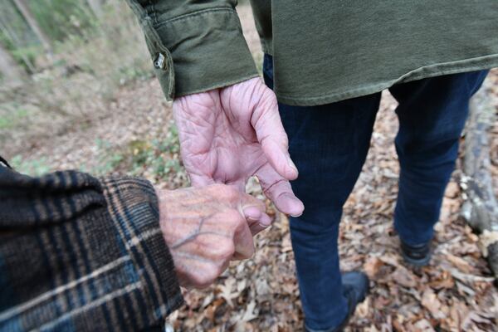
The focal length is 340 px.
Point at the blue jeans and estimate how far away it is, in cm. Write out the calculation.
Location: (343, 163)
Opposite edges: (300, 297), (445, 75)
Size in pixels = sqrt((445 - 300)^2 + (297 - 75)^2) = 265 px
True size: about 67.1 cm
Depth = focal length * true size / size in pixels = 340 * 67.1 / 265 = 86.1 cm
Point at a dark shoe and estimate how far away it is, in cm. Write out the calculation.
Location: (417, 253)
Opposite edges: (401, 251), (431, 256)
Size in pixels = sqrt((431 - 401)^2 + (256 - 251)^2) = 30 px
True size: about 11.2 cm
Depth = focal length * true size / size in pixels = 340 * 11.2 / 30 = 126.9 cm
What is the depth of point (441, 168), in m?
0.987
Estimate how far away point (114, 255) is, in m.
0.483
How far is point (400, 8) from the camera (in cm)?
65.0
